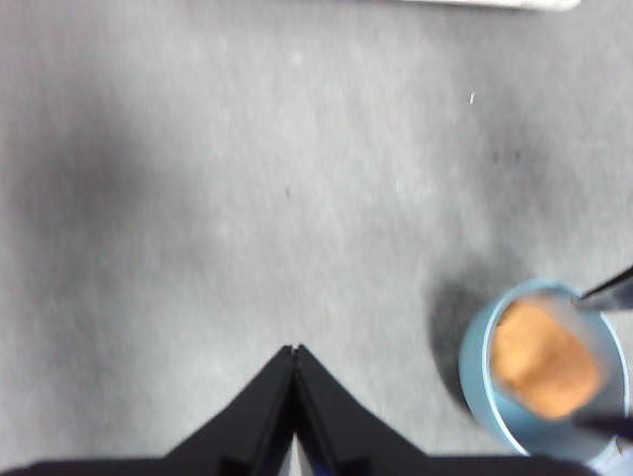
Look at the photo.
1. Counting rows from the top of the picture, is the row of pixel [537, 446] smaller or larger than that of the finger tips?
Larger.
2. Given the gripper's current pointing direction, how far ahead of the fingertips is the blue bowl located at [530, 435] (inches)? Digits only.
6.7
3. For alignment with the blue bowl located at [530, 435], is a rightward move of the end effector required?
Yep.
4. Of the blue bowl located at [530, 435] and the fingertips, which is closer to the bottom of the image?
The blue bowl located at [530, 435].
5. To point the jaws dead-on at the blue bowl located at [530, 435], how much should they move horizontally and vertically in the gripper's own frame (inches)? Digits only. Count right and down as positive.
[6.3, 6.2]
